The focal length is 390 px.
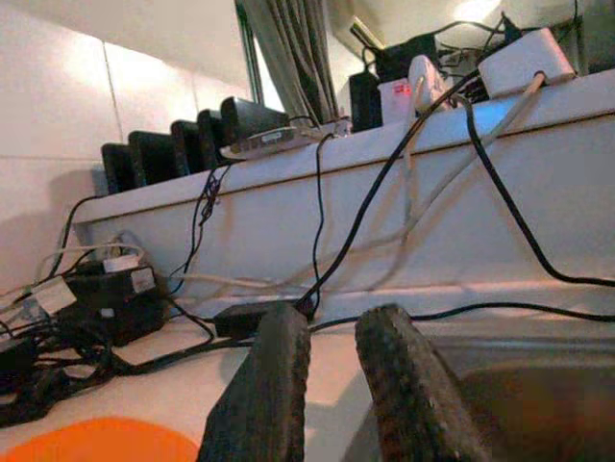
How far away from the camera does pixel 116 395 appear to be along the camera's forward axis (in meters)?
0.411

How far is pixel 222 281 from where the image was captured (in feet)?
1.953

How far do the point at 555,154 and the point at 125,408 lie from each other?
1.625 feet

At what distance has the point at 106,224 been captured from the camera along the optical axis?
72.4 cm

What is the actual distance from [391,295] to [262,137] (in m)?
0.249

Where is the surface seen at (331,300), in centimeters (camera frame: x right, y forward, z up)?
(3.0, 51.1, -9.0)

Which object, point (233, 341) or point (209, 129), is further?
point (209, 129)

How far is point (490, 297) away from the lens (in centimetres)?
42.8

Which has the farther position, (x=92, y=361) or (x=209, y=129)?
(x=209, y=129)

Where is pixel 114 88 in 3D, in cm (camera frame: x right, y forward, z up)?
(-41.6, 82.4, 31.2)

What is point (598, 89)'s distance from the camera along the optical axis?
352 millimetres

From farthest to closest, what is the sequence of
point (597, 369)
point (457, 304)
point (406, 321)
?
point (457, 304)
point (597, 369)
point (406, 321)

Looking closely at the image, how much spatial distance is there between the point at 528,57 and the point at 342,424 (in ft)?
1.185

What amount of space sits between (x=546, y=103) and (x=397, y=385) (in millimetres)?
397

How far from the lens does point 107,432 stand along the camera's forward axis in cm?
31.2

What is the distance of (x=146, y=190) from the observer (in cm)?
64.4

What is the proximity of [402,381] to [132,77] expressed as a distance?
966mm

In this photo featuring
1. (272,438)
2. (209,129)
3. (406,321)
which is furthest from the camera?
(209,129)

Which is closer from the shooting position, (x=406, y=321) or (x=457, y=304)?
(x=406, y=321)

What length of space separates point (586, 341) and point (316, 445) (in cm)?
26.1

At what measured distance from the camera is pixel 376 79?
1.671 ft

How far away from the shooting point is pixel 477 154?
1.204ft

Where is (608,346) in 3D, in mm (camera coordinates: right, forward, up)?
(260, 333, -98)
